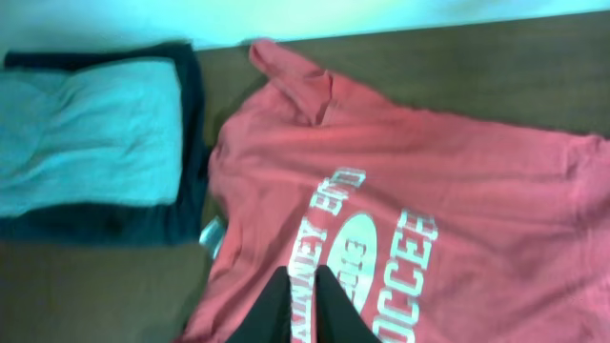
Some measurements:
In terms of distance from the camera, by what margin does the point at (404,274) exceed the point at (103,107)?

69 mm

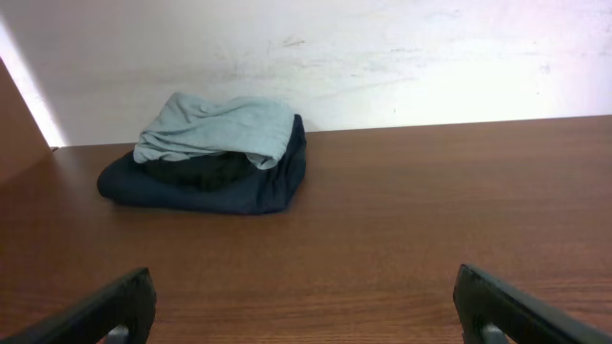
In terms of distance from the camera, by what margin does the point at (511,93) exceed the point at (584,292)?

306 mm

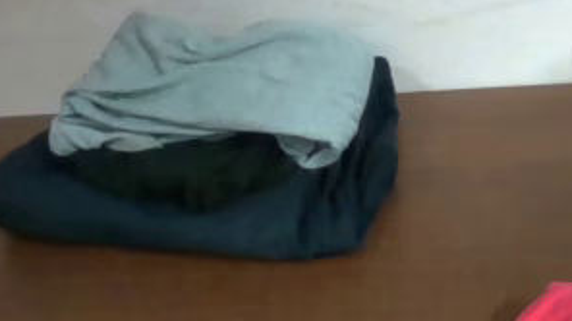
In terms of distance from the camera, by what margin does the point at (209,14) exceed the point at (493,242)?

233 mm

